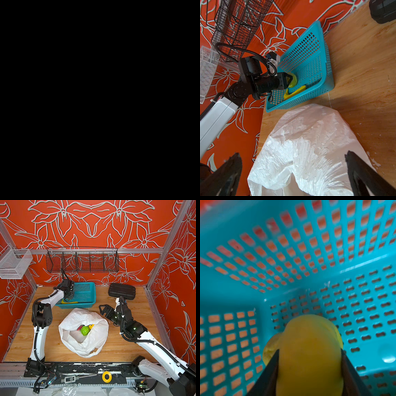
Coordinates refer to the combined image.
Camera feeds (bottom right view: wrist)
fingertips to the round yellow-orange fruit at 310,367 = 2.3 cm
